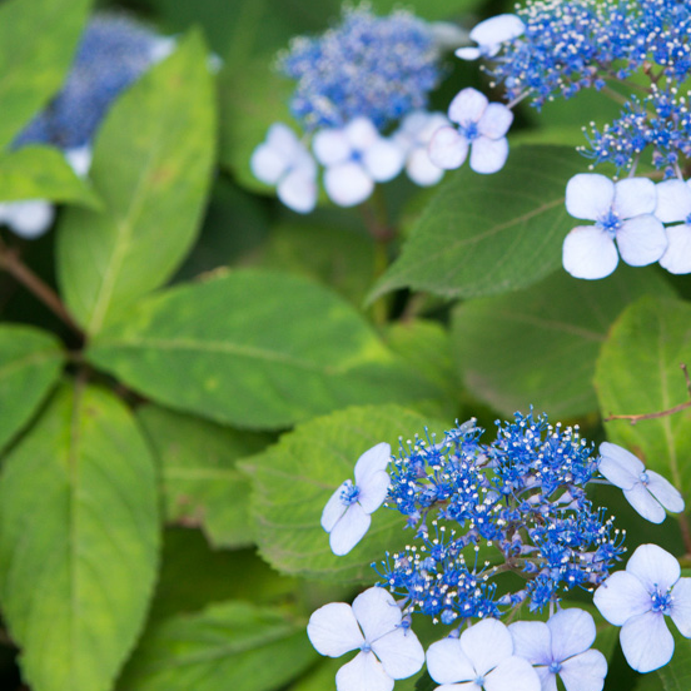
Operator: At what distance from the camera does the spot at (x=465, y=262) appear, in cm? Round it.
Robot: 45 centimeters
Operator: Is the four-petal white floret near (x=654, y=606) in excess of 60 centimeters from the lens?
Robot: nope
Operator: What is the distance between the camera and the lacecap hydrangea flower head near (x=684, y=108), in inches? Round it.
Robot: 17 inches
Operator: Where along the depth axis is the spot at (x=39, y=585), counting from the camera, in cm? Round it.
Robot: 51 centimeters
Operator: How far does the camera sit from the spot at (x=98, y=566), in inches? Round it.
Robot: 20 inches
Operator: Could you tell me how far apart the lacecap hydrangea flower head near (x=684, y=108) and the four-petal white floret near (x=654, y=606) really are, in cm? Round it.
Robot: 11 centimeters
